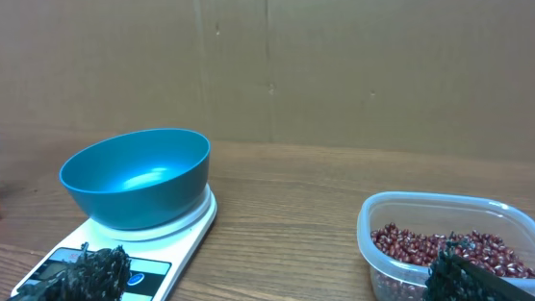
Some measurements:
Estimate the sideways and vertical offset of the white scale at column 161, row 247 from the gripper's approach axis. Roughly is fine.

5 in left / 7 in down

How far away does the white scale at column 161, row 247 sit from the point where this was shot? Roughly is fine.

13 in

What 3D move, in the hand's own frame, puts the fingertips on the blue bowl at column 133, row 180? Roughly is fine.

8 in left / 6 in down / 12 in forward

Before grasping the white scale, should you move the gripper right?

no

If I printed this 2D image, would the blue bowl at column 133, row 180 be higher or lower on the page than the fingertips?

higher

